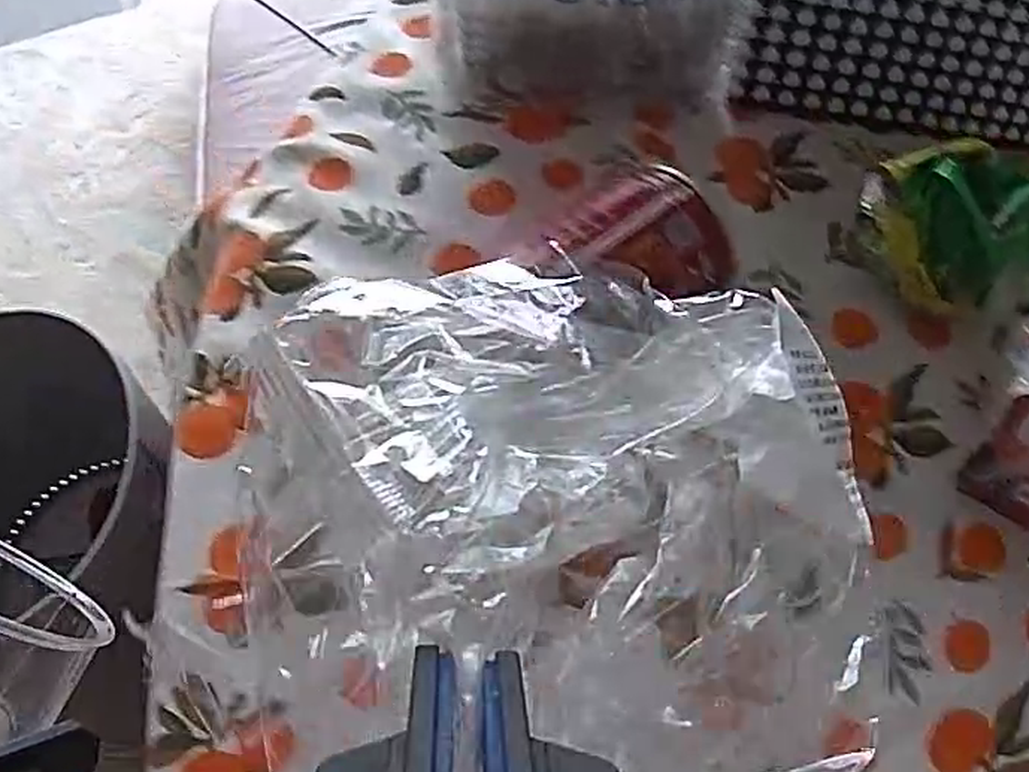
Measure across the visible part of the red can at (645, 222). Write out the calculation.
Real size ≈ 5.8 cm
Endpoints: (583, 198), (733, 258)
Size in pixels = √((733 - 583)² + (258 - 198)²) = 162 px
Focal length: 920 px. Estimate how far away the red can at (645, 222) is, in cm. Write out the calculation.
Distance from the camera = focal length × real size / size in pixels = 920 × 5.8 / 162 = 32.9 cm
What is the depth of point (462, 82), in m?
0.429
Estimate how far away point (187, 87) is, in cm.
104.1
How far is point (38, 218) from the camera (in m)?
0.958
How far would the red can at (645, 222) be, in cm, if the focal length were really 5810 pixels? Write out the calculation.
Distance from the camera = focal length × real size / size in pixels = 5810 × 5.8 / 162 = 208.0 cm
